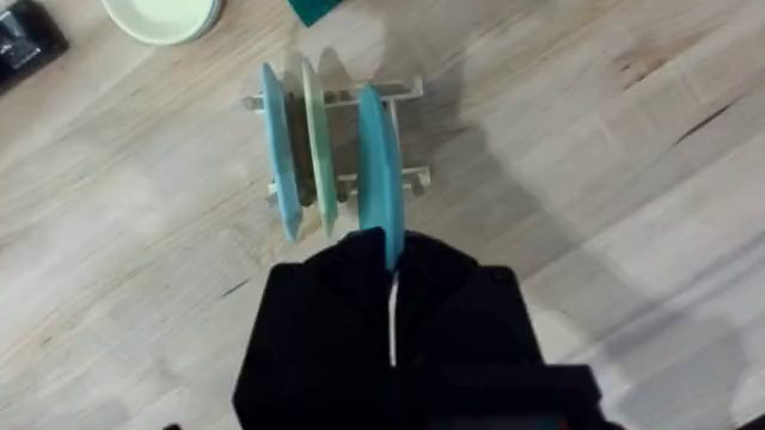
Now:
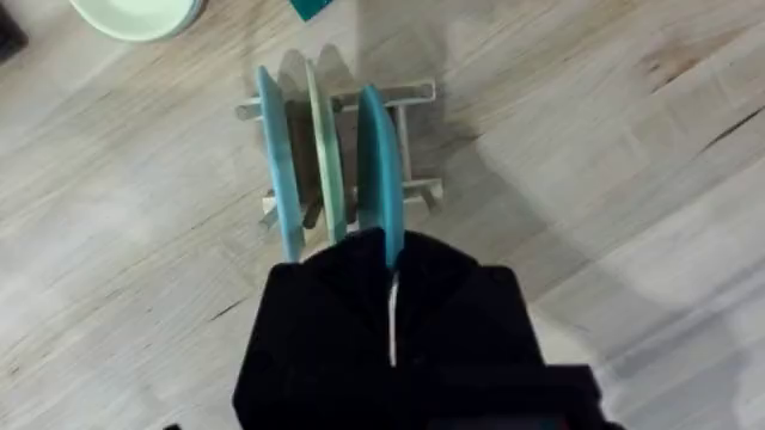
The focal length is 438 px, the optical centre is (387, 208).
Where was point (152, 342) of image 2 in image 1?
[168, 316]
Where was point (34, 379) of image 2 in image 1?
[63, 348]
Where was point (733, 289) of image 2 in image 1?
[711, 277]
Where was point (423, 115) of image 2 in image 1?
[412, 109]
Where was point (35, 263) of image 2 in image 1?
[68, 242]
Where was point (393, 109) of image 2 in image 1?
[386, 104]
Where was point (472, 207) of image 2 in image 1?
[459, 195]
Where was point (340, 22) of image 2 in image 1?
[338, 28]
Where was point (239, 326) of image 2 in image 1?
[246, 303]
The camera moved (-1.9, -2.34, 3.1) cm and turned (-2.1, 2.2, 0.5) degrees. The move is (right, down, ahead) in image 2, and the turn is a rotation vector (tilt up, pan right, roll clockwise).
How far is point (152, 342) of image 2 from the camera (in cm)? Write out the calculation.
In image 1: (168, 316)
Lens distortion: small
Without the rotation = (168, 316) rotated by (2.1, -2.2, -0.5) degrees = (149, 303)
Parallax in y = 303 - 342 = -39 px
Pixels from centre = 303 - 208 = 95 px
Depth = (focal length * move down - pixels from centre * move ahead) / parallax = (438 * (-2.34) - 95 * 3.1) / (-39) = (-1024.92 - 294.5) / (-39) = -1319.42 / (-39) = 33.8 cm
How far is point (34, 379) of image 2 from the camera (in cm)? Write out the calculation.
In image 1: (63, 348)
Lens distortion: small
Without the rotation = (63, 348) rotated by (2.1, -2.2, -0.5) degrees = (41, 337)
Parallax in y = 337 - 379 = -42 px
Pixels from centre = 337 - 208 = 129 px
Depth = (focal length * move down - pixels from centre * move ahead) / parallax = (438 * (-2.34) - 129 * 3.1) / (-42) = (-1024.92 - 399.9) / (-42) = -1424.82 / (-42) = 33.9 cm
